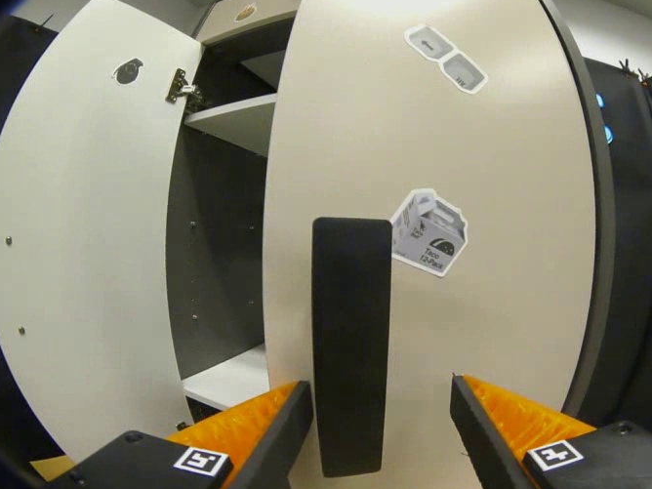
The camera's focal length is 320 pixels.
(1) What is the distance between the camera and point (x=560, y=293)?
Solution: Around 0.192 m
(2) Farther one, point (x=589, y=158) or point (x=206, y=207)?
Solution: Point (x=206, y=207)
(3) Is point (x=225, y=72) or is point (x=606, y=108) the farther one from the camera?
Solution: Point (x=606, y=108)
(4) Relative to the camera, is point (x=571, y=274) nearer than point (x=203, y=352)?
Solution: Yes
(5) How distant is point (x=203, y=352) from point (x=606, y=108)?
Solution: Around 1.302 m
